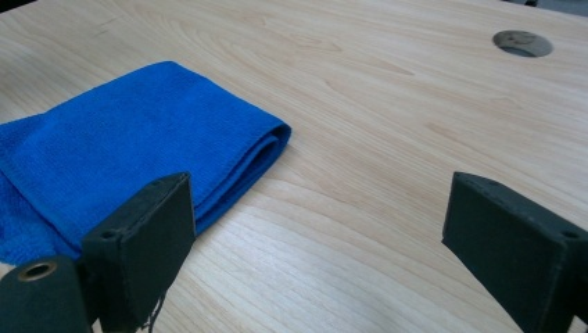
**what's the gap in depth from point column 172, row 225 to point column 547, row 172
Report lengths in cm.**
10.8

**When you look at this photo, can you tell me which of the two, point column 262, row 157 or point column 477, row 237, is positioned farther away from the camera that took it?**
point column 262, row 157

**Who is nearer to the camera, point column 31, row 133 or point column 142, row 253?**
point column 142, row 253

